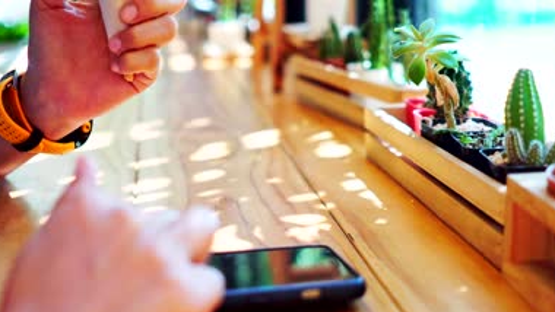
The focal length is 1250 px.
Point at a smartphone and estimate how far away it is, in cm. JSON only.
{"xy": [286, 279], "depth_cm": 64.4}
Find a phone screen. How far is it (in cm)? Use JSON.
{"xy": [281, 267], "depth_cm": 65.9}
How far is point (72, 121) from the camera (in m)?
0.911
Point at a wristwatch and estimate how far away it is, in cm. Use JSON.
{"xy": [19, 124], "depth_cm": 90.5}
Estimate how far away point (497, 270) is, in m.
0.696
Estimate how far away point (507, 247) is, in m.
0.680
